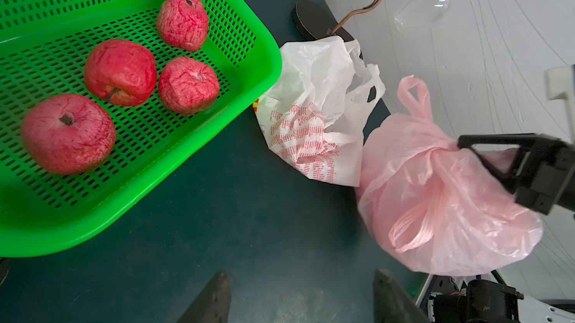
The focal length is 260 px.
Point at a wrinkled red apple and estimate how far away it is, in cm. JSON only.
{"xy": [69, 133], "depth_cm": 23.9}
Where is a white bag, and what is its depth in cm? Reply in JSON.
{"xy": [313, 115], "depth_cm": 42.5}
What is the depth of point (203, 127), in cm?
29.0
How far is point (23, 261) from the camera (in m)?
0.241
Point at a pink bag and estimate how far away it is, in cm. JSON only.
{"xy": [442, 216], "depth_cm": 30.9}
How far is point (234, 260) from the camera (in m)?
0.344
